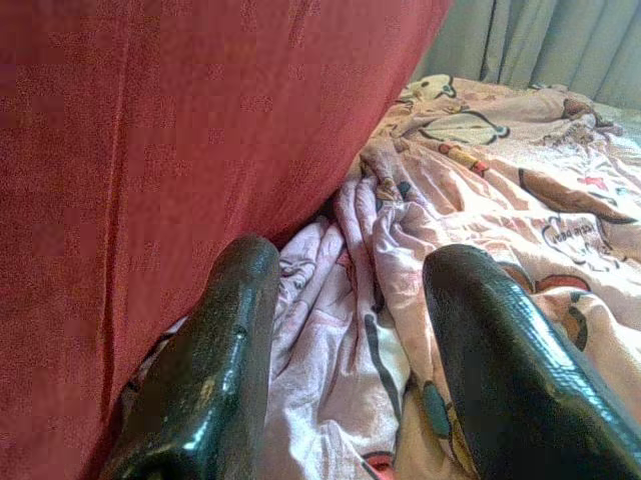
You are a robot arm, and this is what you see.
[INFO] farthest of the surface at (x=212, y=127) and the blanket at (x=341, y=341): blanket at (x=341, y=341)
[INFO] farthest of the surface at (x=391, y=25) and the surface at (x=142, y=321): surface at (x=391, y=25)
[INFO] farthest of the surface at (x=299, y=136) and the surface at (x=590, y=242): surface at (x=590, y=242)
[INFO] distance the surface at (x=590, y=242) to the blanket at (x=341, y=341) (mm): 503
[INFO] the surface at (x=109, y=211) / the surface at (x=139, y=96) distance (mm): 41
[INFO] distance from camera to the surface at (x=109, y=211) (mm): 135
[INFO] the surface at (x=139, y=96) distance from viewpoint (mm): 118
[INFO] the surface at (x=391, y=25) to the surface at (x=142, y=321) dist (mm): 316
